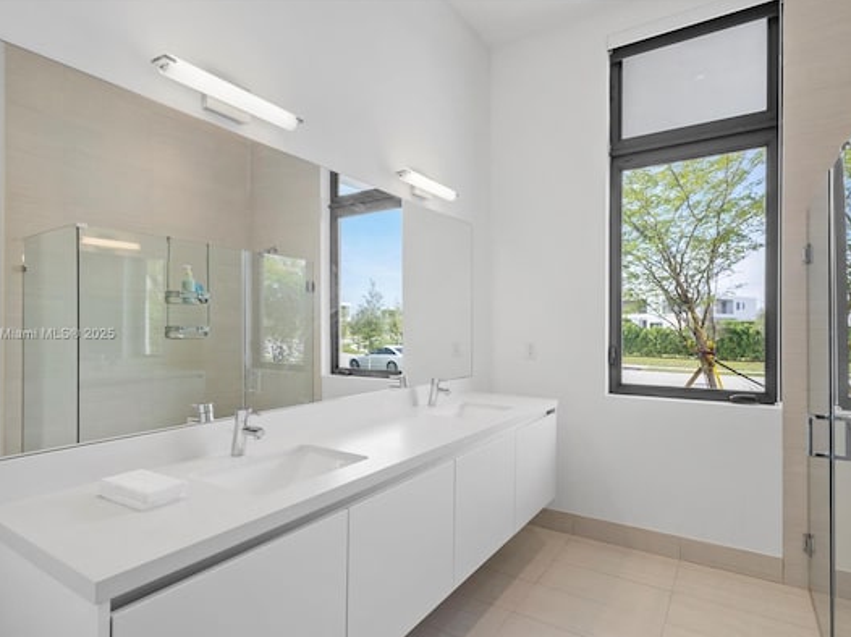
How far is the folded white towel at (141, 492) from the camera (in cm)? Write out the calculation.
Edges: (98, 490), (185, 490)
Real size ~ 19.2 cm
Size in pixels = 185 - 98 = 87 px
Focal length ~ 500 px
Distance from the camera = focal length * real size / size in pixels = 500 * 19.2 / 87 = 110.3 cm
